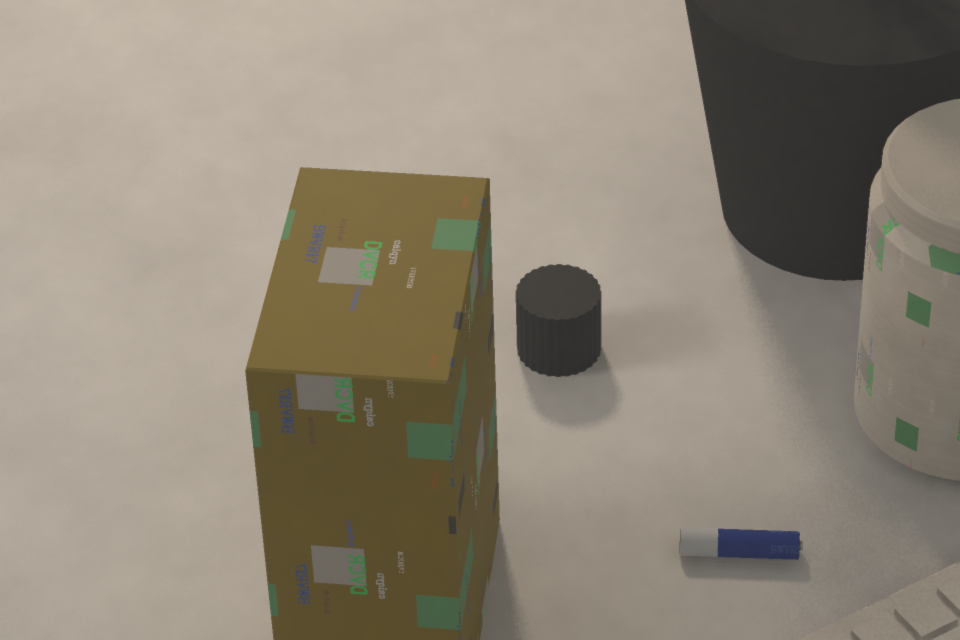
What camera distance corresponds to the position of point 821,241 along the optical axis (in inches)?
47.16

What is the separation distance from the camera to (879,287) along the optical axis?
3.571 feet

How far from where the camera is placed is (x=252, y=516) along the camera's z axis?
3.681ft

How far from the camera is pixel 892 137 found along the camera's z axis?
108.1 cm

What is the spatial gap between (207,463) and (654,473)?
0.563ft

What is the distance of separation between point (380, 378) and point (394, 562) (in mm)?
83

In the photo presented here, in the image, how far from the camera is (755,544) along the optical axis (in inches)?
42.99

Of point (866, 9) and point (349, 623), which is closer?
point (349, 623)

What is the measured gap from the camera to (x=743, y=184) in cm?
119.9

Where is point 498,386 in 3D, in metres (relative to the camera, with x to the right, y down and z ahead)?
(0.007, 0.026, 1.173)

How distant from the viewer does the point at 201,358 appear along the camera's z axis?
3.902 feet

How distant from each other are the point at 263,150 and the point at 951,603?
390 mm

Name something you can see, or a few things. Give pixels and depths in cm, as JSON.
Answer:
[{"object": "cap", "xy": [558, 320], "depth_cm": 115.6}]

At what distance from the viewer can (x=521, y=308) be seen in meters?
1.16

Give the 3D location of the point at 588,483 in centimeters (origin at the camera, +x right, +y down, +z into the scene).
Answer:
(4.1, 6.2, 113.1)

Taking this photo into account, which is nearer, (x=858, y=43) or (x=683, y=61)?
(x=858, y=43)

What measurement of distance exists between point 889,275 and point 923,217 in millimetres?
34

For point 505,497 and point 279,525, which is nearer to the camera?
point 279,525
